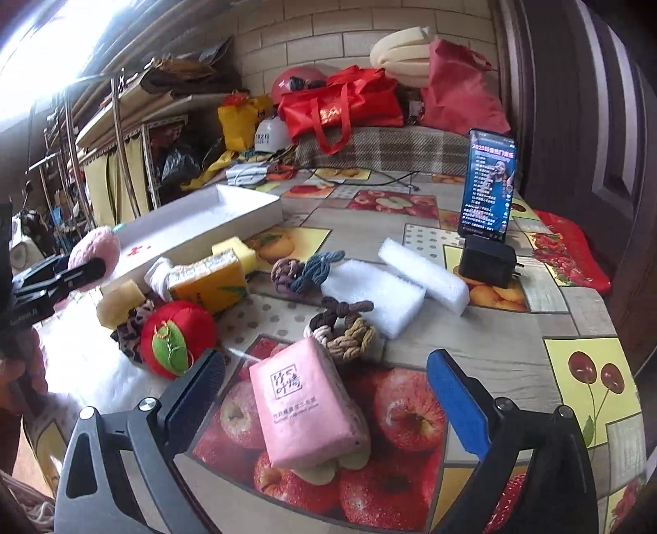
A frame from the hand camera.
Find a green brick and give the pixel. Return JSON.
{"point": null}

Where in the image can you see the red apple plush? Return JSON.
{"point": [177, 341]}

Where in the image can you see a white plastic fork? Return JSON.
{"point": null}

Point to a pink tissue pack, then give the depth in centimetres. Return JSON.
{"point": [304, 407], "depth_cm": 12.2}

